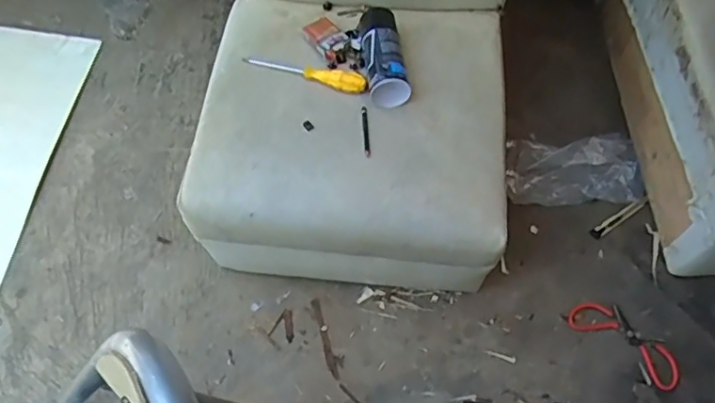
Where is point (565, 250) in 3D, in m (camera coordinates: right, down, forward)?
(0.410, 0.097, 1.126)

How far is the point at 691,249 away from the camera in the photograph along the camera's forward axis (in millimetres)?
1019

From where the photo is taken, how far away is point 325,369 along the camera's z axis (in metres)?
1.031

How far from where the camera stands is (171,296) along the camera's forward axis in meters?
1.086

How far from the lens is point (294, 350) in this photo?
104.6cm

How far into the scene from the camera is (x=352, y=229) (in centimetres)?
86.5

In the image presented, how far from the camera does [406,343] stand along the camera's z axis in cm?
105.6

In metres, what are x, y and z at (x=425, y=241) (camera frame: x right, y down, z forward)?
(0.102, 0.060, 0.853)

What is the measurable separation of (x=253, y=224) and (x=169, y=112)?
19.75 inches

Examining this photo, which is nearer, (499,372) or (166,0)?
(499,372)

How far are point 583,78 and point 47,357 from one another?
1224mm

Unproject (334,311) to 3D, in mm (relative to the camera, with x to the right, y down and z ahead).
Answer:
(-43, 205, 1074)

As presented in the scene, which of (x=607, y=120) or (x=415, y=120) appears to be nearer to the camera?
(x=415, y=120)

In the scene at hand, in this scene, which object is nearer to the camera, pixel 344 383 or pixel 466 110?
pixel 466 110

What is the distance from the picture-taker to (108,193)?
1175 mm

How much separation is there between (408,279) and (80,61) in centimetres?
88.4

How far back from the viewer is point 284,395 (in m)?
1.018

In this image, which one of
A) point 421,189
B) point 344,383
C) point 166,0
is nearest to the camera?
point 421,189

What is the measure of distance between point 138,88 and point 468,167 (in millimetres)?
794

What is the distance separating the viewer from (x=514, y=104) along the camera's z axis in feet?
4.137

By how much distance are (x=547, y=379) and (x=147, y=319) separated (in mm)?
741

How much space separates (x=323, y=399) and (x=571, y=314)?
18.97 inches

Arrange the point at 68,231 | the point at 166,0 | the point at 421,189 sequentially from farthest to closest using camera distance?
1. the point at 166,0
2. the point at 68,231
3. the point at 421,189
